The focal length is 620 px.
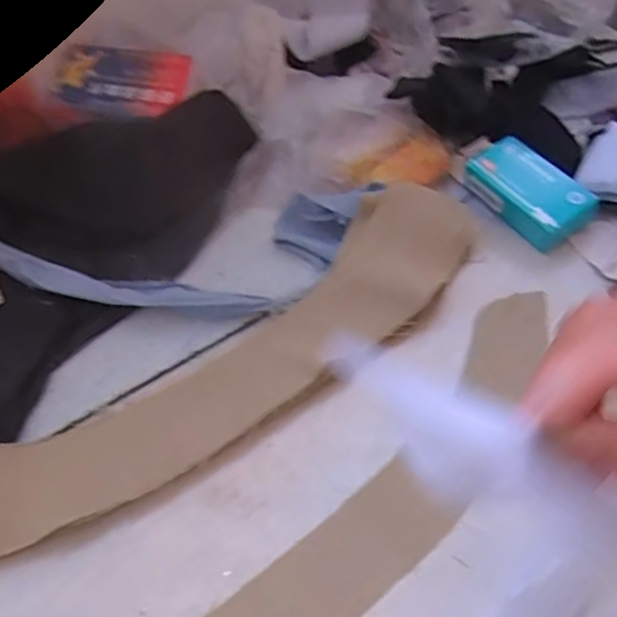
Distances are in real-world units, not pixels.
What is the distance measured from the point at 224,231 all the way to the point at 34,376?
0.196 meters

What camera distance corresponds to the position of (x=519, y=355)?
45.8cm

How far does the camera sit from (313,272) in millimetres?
515

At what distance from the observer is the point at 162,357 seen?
0.478 m

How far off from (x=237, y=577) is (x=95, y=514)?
0.323 feet

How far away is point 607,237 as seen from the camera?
1.714 feet

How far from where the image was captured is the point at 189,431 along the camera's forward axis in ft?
1.391

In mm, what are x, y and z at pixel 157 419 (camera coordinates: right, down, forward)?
(-104, 77, 431)

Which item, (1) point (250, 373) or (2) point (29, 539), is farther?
(1) point (250, 373)

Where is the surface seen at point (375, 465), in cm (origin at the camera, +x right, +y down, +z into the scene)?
(4.6, 10.8, 42.6)

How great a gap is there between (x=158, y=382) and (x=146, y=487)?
0.088 metres

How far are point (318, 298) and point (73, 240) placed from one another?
0.221 m

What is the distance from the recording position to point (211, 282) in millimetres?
528

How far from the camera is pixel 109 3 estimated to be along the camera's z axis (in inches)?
25.03

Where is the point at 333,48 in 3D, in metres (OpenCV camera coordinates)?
(0.025, -0.262, 0.632)

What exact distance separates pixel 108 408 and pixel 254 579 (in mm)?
158

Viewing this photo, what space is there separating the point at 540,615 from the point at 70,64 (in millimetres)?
603

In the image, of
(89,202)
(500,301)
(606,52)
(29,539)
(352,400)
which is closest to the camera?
(29,539)

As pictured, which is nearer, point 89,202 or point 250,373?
point 250,373

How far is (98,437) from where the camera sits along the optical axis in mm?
426

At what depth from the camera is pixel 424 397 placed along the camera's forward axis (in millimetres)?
452

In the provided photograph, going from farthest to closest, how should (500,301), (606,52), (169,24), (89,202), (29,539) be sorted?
(606,52) → (169,24) → (89,202) → (500,301) → (29,539)

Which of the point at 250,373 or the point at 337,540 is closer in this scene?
the point at 337,540
